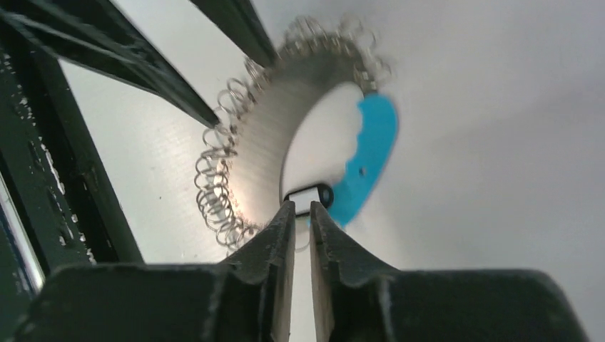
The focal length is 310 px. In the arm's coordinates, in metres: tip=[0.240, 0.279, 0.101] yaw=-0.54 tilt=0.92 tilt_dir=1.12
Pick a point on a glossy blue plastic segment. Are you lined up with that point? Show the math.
Glossy blue plastic segment: pixel (364, 167)
Where the gripper would land if it went straight down: (315, 195)
Gap right in the picture: about 0.038 m
Gap up in the picture: about 0.023 m
Picture right, in the arm's axes = (cos(yaw), sin(yaw)) = (cos(-0.54), sin(-0.54)) = (0.858, -0.514)
Picture up, in the arm's axes = (-sin(yaw), cos(yaw)) = (0.514, 0.858)
Move = gap right * picture right + gap up * picture up = 0.038 * (0.858, -0.514) + 0.023 * (0.514, 0.858) = (0.044, 0.000) m
Target = tip + move = (0.240, 0.279) + (0.044, 0.000) = (0.284, 0.279) m
Length of the move = sqrt(0.044^2 + 0.000^2) = 0.044 m
Lined up (within 0.02 m)? 0.044 >= 0.02, so no
